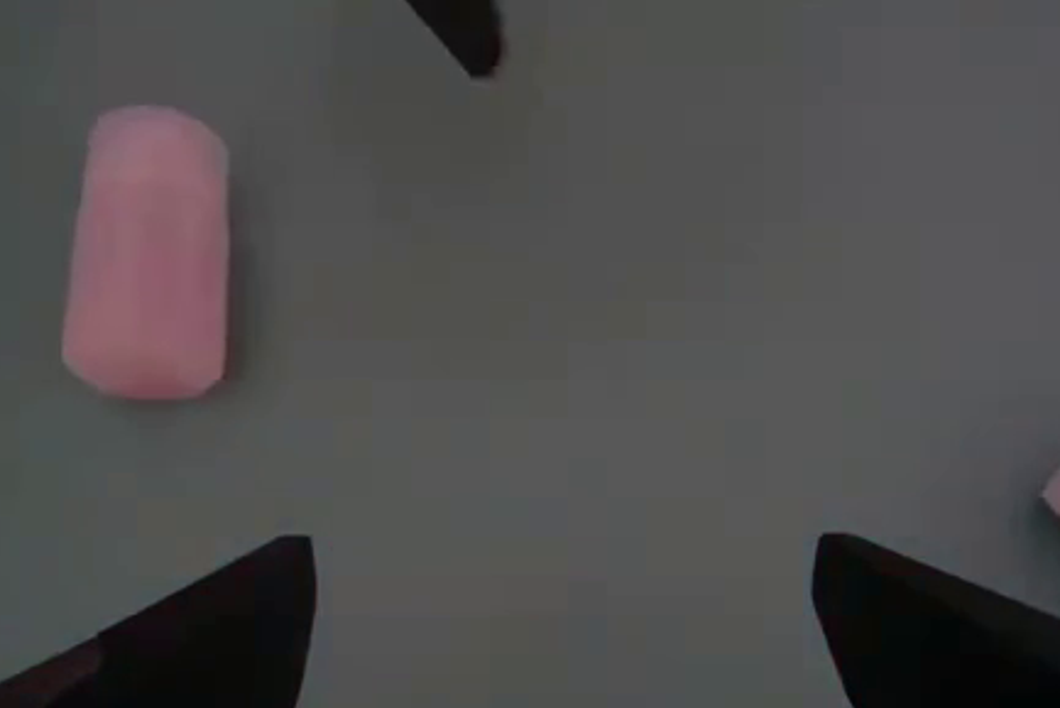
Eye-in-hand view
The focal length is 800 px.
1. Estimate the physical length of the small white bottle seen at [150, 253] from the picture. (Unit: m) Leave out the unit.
0.067
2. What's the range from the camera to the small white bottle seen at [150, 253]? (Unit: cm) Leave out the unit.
16.7
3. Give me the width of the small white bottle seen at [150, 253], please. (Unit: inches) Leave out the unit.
1.3
